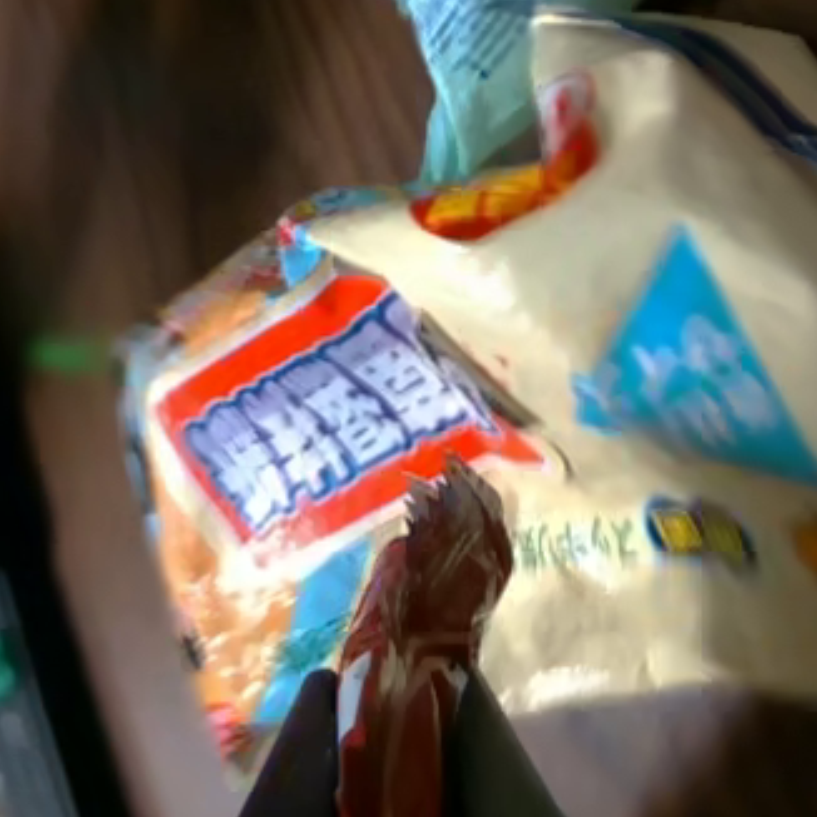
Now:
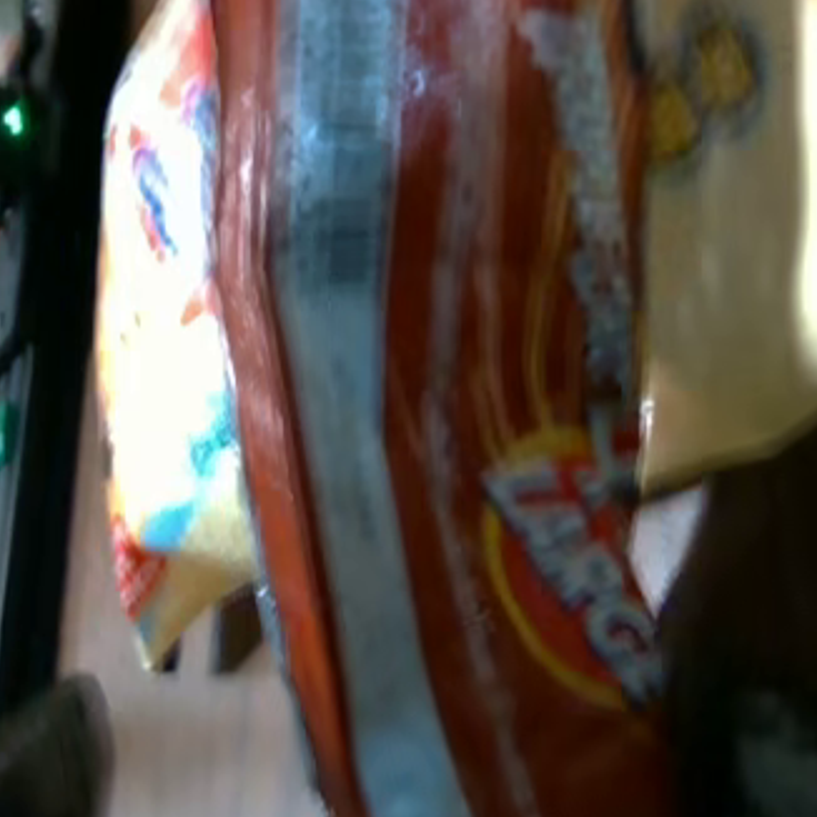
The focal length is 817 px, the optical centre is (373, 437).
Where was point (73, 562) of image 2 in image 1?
[131, 762]
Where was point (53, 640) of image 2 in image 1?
out of view
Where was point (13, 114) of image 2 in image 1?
out of view
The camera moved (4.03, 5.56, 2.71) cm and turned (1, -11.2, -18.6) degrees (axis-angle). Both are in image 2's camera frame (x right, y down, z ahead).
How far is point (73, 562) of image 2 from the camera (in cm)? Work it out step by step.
Match in image 1: (131, 762)
Lens distortion: small
Corrected for the turn = (131, 762) rotated by (-1, 11.2, 18.6) degrees = (206, 697)
Shift in y = 697 - 562 = 135 px
Pixels from centre = 697 - 437 = 260 px
Depth = (focal length × move down - pixels from centre × move ahead) / shift = (817 × 5.56 - 260 × 2.71) / 135 = (4542.52 - 704.6) / 135 = 3837.92 / 135 = 28.4 cm
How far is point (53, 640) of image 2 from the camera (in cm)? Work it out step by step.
Match in image 1: out of view, so can't triangulate
Depth ≈ 28.4 cm
